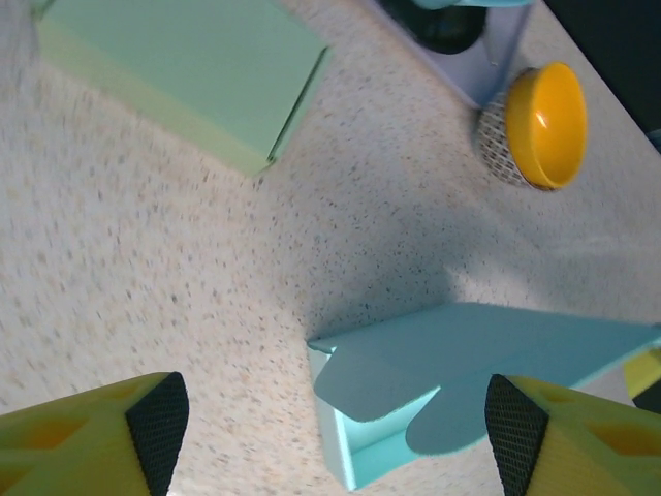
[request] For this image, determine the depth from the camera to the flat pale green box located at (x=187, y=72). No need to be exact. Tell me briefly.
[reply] About 24 centimetres from the camera.
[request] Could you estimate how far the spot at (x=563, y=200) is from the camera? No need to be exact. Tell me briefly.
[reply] Around 49 centimetres.
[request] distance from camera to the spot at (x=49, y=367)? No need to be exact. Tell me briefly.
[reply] Approximately 23 centimetres.
